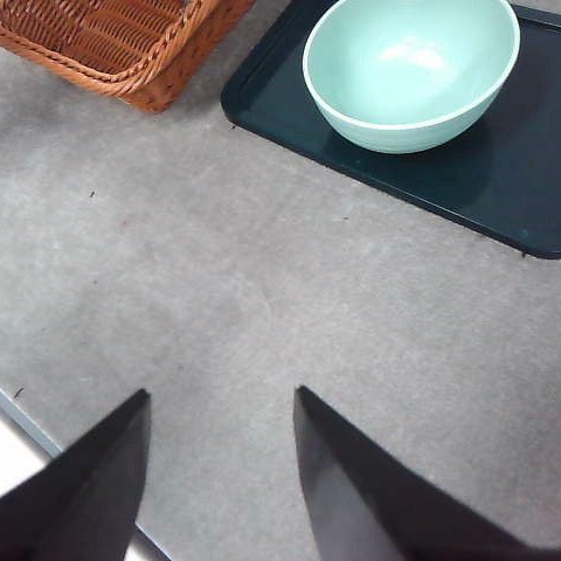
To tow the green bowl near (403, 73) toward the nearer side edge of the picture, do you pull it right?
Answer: yes
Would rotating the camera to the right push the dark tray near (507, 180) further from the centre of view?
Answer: no
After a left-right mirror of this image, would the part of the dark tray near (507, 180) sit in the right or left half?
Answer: left
